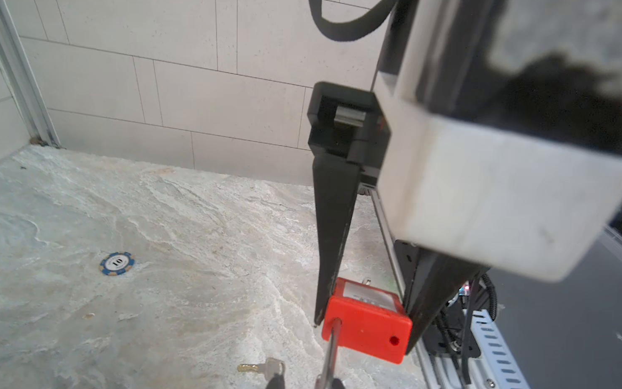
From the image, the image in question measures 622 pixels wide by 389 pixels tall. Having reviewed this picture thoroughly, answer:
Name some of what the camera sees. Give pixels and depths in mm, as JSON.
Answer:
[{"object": "small key", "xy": [261, 369], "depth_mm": 295}, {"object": "shackle", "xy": [326, 379], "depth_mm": 85}]

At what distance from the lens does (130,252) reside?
1.301 feet

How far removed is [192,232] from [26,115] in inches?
18.08

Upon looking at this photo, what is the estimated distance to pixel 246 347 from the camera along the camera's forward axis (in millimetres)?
314

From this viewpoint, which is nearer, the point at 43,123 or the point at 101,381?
the point at 101,381

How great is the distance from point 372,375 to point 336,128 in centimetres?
29.8

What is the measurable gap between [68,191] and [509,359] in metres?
0.725

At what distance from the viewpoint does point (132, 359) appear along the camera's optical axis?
0.924 feet

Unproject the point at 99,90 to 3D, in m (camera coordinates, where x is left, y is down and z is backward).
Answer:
(0.433, -0.196, -0.588)

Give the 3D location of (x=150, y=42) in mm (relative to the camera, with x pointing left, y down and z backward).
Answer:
(298, -261, -548)

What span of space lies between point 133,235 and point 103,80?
342mm

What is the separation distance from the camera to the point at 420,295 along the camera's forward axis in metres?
0.126

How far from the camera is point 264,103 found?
1.998ft

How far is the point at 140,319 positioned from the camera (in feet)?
1.047

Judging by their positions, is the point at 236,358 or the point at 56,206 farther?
the point at 56,206

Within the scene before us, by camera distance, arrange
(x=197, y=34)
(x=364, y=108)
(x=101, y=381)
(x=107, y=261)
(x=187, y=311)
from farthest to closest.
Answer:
1. (x=197, y=34)
2. (x=107, y=261)
3. (x=187, y=311)
4. (x=101, y=381)
5. (x=364, y=108)

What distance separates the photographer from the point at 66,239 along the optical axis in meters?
0.395

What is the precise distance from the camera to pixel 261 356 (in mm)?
308
